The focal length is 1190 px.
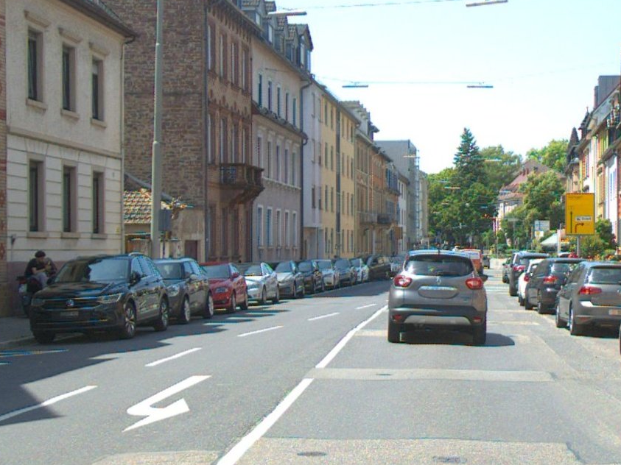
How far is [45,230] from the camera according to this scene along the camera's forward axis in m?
32.5

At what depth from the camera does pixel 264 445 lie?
30.9ft

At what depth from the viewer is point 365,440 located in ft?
31.4

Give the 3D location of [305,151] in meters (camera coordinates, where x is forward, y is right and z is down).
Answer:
(71.64, -0.27, -4.58)

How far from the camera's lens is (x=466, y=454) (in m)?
8.86

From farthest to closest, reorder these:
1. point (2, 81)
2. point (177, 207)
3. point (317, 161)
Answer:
point (317, 161) → point (177, 207) → point (2, 81)

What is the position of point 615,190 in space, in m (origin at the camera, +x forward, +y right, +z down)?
(72.12, 18.79, -2.46)

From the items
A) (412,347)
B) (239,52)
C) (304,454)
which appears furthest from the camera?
(239,52)

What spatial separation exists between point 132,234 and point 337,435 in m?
32.6

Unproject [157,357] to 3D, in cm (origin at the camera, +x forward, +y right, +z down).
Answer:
(1835, -230, 181)

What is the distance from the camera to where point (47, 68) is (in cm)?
3278

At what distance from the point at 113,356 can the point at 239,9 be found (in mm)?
35103

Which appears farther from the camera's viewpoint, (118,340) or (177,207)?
(177,207)

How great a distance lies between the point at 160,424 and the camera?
35.3 feet

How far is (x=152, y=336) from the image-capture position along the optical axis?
77.7ft

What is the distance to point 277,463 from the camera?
8.57 metres

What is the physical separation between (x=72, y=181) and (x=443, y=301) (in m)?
17.7

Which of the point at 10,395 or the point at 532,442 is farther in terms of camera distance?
the point at 10,395

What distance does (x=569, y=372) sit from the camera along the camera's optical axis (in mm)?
14912

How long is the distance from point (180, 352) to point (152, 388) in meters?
4.99

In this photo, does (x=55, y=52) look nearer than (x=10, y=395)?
No

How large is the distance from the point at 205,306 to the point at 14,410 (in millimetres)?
18847

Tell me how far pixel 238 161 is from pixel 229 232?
3653 mm
